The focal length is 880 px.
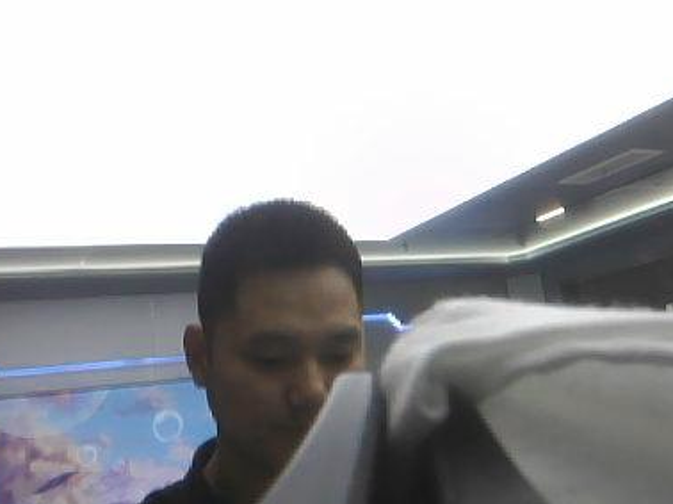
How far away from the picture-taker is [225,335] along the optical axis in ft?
3.10

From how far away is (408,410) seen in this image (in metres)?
0.10

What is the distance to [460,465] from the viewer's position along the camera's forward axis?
0.09 metres

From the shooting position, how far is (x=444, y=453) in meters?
0.09

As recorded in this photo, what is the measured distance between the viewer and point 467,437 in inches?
3.81

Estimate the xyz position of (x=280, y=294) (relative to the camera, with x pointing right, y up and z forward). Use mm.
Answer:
(-58, -44, 931)

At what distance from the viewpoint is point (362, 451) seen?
95 mm

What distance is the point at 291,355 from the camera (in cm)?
93.1

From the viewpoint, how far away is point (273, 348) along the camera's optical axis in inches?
36.50

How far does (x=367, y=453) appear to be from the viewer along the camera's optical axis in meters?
0.10
